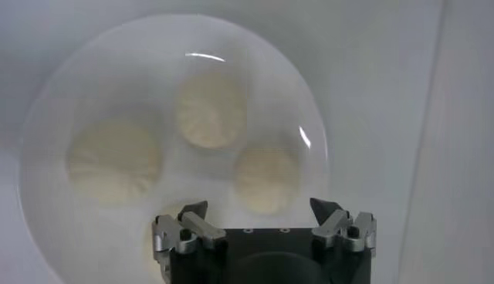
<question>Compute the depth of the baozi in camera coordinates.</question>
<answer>From the lens, the baozi is about 31.1 centimeters away.</answer>
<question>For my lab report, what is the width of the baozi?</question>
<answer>From the image, the width of the baozi is estimated at 8.1 centimeters.</answer>
